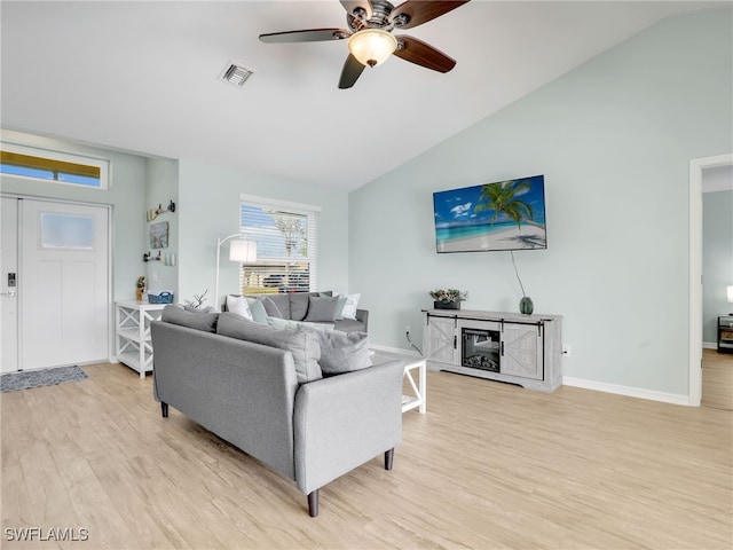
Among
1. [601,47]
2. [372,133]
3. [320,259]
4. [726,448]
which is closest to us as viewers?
[726,448]

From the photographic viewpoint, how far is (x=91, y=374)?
14.4 ft

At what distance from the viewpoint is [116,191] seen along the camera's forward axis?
503 cm

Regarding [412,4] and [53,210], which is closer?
[412,4]

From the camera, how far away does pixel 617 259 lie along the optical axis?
12.4 ft

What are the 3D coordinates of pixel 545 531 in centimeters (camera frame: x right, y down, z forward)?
(82, 117, 177)

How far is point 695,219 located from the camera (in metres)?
3.38

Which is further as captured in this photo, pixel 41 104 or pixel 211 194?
pixel 211 194

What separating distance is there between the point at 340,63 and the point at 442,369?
11.1ft

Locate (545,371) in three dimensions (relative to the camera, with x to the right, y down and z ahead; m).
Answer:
(1.75, 0.95, 3.78)

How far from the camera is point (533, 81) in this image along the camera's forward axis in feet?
13.5

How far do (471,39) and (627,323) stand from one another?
3.01 m

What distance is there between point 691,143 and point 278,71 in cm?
369

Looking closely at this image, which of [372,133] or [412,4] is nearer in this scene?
[412,4]

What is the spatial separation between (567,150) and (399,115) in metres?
1.83

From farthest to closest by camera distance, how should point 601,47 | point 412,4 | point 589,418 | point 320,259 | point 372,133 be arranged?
1. point 320,259
2. point 372,133
3. point 601,47
4. point 589,418
5. point 412,4

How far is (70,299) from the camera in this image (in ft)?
15.6

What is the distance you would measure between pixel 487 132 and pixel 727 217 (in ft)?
13.9

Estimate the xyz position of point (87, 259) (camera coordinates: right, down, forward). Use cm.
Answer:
(-352, -20, 488)

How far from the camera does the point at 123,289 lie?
5.08 m

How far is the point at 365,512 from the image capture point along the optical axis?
190cm

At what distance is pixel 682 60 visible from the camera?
3.43m

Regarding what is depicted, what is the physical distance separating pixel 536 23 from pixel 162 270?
4.72 metres
